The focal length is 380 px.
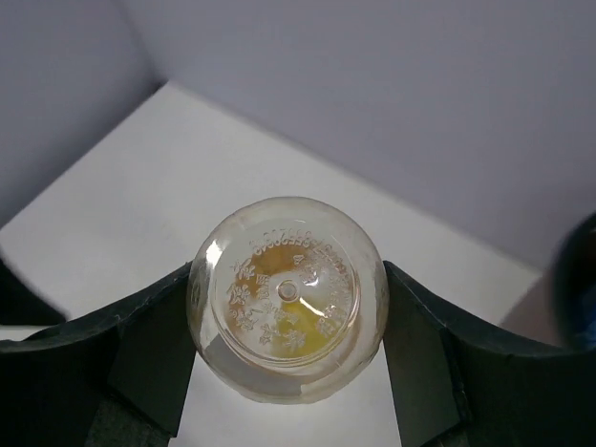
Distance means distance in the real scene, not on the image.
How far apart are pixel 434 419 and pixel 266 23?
51.4 centimetres

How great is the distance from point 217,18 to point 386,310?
56.6 cm

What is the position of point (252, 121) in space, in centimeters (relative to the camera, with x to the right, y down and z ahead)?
(-8.8, -19.7, 72.8)

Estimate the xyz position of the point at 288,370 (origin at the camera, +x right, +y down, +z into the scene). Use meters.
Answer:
(-0.003, 0.044, 0.112)

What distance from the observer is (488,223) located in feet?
1.629

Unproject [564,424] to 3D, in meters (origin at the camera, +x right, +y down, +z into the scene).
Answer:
(0.031, 0.024, 0.043)

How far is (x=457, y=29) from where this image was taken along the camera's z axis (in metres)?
0.326

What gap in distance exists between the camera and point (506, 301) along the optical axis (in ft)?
1.643

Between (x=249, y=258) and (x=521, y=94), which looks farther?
(x=521, y=94)

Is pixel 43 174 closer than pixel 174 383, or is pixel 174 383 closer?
pixel 174 383

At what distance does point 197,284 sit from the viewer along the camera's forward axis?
0.124 metres

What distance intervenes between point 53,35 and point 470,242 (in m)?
0.796

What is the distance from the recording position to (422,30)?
1.145ft

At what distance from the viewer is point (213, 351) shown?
11.5 centimetres

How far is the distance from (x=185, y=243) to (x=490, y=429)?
0.610m

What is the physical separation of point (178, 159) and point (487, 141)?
0.544m

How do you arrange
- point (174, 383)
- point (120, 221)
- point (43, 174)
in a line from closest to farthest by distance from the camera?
point (174, 383) → point (120, 221) → point (43, 174)

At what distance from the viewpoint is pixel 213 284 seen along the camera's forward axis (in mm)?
121

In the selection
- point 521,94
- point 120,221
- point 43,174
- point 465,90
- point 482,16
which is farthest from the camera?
point 43,174

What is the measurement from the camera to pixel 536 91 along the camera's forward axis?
32.1 cm

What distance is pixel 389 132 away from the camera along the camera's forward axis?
49.2cm

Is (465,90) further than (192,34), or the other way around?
(192,34)

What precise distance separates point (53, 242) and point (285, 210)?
697mm
